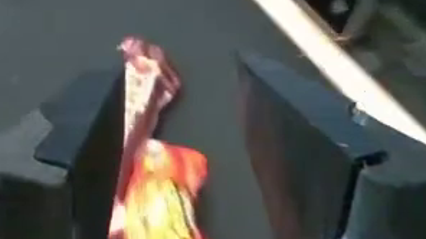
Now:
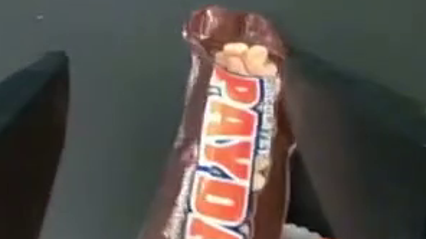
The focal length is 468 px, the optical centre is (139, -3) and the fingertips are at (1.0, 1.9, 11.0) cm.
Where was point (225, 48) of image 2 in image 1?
[137, 58]
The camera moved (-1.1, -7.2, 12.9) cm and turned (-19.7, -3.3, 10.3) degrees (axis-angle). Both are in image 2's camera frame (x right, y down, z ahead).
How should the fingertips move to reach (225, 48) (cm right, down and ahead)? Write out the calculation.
Same point in image 1: (137, 58)
Lens distortion: small
Without the rotation = (137, 58) rotated by (19.7, 3.3, -10.3) degrees = (161, -107)
Parallax in y = -107 - 48 = -155 px
Pixels from centre = -107 - (-3) = -104 px
Depth = (focal length * move down - pixels from centre * move ahead) / parallax = (468 * (-7.2) - (-104) * 12.9) / (-155) = (-3369.6 - (-1341.6)) / (-155) = -2028 / (-155) = 13.1 cm
Right of the camera = (x - centre x) * depth / focal length = (225 - 139) * 13.1 / 468 = 2.4 cm
Down from the camera = (y - centre y) * depth / focal length = (48 - (-3)) * 13.1 / 468 = 1.4 cm
Offset = (right, down, depth) - fingertips = (2.4, 1.4, 13.1) - (1.0, 1.9, 11.0) = (1.4, -0.5, 2.1) cm
Between the fingers? no
